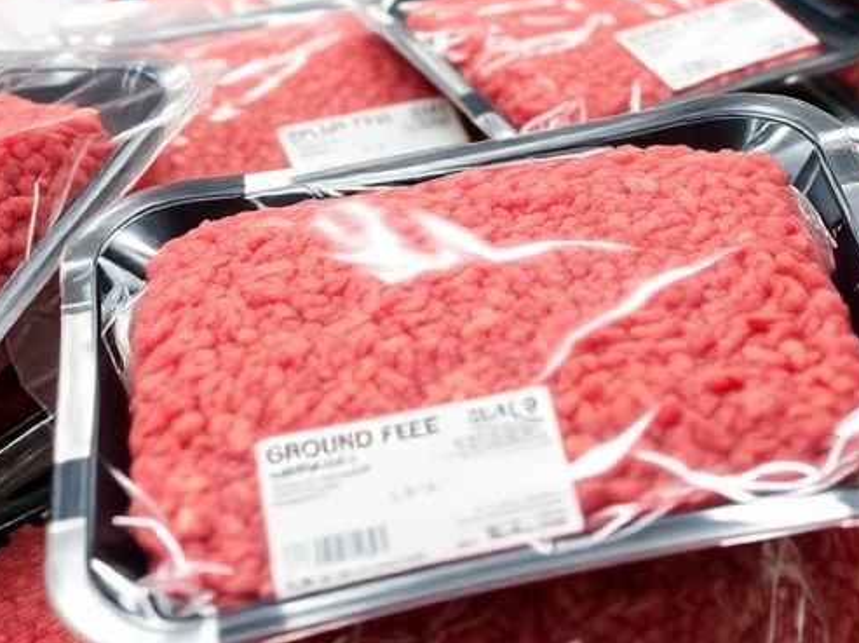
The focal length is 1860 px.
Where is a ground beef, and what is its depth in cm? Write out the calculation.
Position in the image: (492, 331)
Opposite edges: (129, 382), (835, 293)
Size in the image = √((835 − 129)² + (382 − 293)²) = 712 px
Real size ≈ 16.4 cm
Depth = focal length × real size / size in the image = 1860 × 16.4 / 712 = 42.8 cm
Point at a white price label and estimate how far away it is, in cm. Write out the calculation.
Position in the image: (412, 488)
Opposite edges: (263, 521), (565, 459)
Size in the image = √((565 − 263)² + (521 − 459)²) = 308 px
Real size ≈ 6.5 cm
Depth = focal length × real size / size in the image = 1860 × 6.5 / 308 = 39.3 cm
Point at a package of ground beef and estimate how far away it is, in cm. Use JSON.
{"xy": [624, 27], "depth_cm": 67.8}
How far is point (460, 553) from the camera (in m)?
0.38
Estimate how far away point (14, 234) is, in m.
0.52
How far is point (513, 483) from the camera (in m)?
0.39
